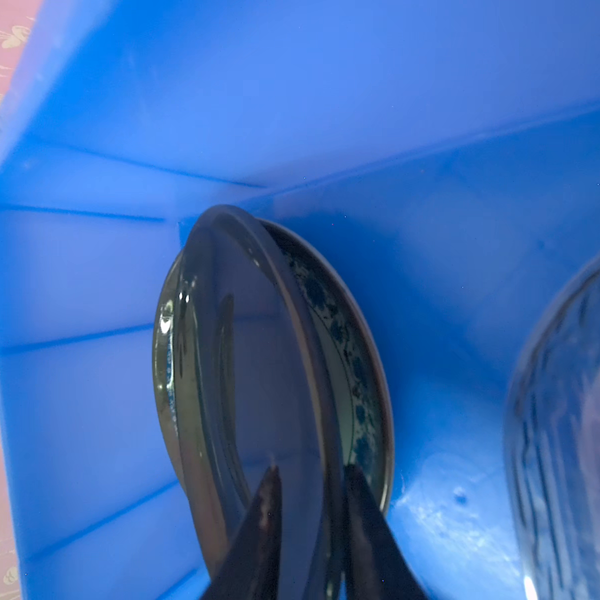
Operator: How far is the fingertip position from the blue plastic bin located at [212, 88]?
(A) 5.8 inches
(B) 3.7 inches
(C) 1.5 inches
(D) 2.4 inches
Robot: B
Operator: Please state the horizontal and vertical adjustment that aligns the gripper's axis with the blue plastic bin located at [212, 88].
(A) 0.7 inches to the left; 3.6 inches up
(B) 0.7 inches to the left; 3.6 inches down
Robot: A
